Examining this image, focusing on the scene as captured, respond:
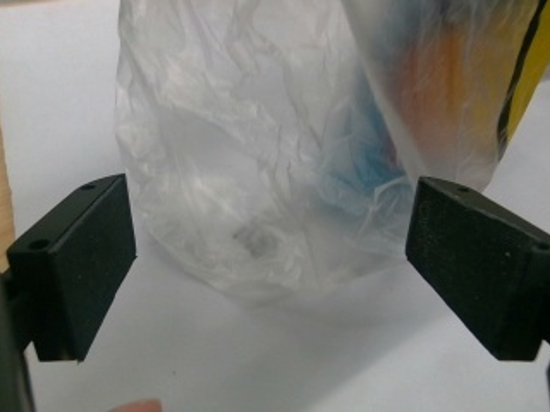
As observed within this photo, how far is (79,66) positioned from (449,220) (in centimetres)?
32.0

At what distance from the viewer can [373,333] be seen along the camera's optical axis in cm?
18.1

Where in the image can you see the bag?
[268,146]

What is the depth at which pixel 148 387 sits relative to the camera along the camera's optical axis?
0.503ft

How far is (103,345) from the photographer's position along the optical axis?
6.38 inches

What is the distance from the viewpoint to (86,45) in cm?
32.8

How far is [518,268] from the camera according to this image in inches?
3.03

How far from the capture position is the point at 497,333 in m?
0.082

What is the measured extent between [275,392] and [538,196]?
21.7cm

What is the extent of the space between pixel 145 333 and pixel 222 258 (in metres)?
0.051

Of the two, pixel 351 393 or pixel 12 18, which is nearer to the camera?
pixel 351 393

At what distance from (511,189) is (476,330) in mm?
207

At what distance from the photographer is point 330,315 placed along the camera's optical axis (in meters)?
0.185

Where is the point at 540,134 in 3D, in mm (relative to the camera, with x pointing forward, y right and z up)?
(309, 208, 56)

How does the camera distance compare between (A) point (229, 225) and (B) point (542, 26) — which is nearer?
(B) point (542, 26)

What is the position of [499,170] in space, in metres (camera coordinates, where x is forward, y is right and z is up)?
(0.270, 0.155, 0.025)

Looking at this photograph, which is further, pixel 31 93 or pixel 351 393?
pixel 31 93

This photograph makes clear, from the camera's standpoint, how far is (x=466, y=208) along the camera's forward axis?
90 millimetres
